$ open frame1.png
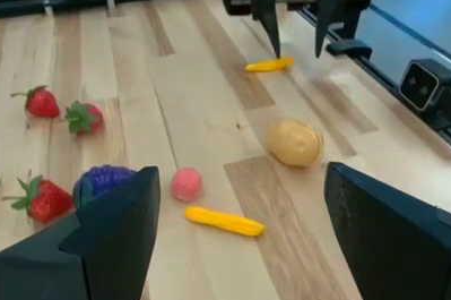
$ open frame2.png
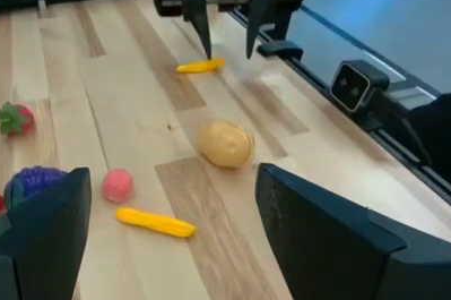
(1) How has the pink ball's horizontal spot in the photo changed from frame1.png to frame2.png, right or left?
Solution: left
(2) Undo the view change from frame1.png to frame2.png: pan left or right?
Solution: left
